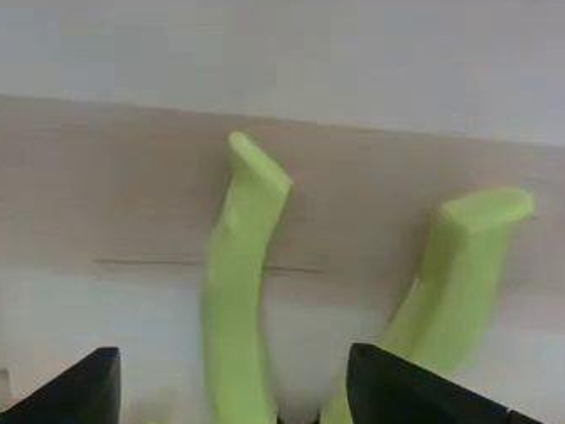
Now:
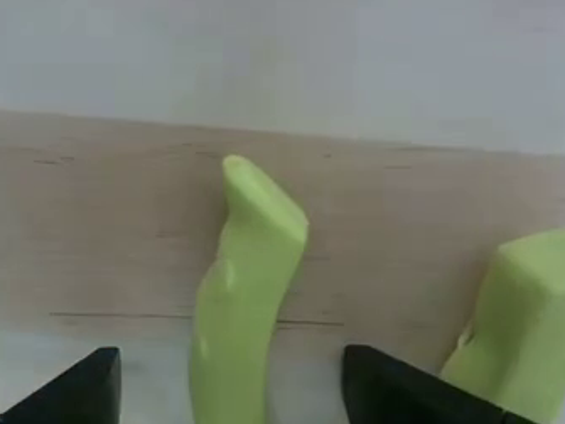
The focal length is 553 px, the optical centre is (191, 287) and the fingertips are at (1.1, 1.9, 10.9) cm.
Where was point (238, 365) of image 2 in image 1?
[237, 306]
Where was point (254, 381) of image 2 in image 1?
[250, 319]
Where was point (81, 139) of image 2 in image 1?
[124, 122]
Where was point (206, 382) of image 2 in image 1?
[213, 320]
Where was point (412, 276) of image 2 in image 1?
[373, 229]
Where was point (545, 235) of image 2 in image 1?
[470, 196]
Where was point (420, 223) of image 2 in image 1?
[378, 188]
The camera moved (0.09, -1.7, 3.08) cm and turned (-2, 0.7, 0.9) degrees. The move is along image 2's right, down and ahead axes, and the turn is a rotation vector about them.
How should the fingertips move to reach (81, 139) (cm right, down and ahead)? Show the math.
In image 1: (124, 122)
Lens distortion: small
Corrected for the turn = (124, 122) rotated by (2, -0.7, -0.9) degrees = (114, 102)
Parallax in y = 102 - 139 = -37 px
Pixels from centre = 102 - 287 = -185 px
Depth = (focal length * move down - pixels from centre * move ahead) / parallax = (553 * (-1.7) - (-185) * 3.08) / (-37) = (-940.1 - (-569.8)) / (-37) = -370.3 / (-37) = 10.0 cm
Right of the camera = (x - centre x) * depth / focal length = (81 - 191) * 10.0 / 553 = -2.0 cm
Down from the camera = (y - centre y) * depth / focal length = (139 - 287) * 10.0 / 553 = -2.7 cm
Offset = (right, down, depth) - fingertips = (-2.0, -2.7, 10.0) - (1.1, 1.9, 10.9) = (-3.1, -4.6, -0.9) cm
If I closed now, would that point be between the fingertips? no
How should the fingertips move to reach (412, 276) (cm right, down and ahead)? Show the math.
In image 1: (373, 229)
Lens distortion: small
Corrected for the turn = (373, 229) rotated by (2, -0.7, -0.9) degrees = (365, 207)
Parallax in y = 207 - 276 = -69 px
Pixels from centre = 207 - 287 = -80 px
Depth = (focal length * move down - pixels from centre * move ahead) / parallax = (553 * (-1.7) - (-80) * 3.08) / (-69) = (-940.1 - (-246.4)) / (-69) = -693.7 / (-69) = 10.1 cm
Right of the camera = (x - centre x) * depth / focal length = (412 - 191) * 10.1 / 553 = 4.0 cm
Down from the camera = (y - centre y) * depth / focal length = (276 - 287) * 10.1 / 553 = -0.2 cm
Offset = (right, down, depth) - fingertips = (4.0, -0.2, 10.1) - (1.1, 1.9, 10.9) = (2.9, -2.1, -0.8) cm
If I closed now, would that point be between the fingertips? no
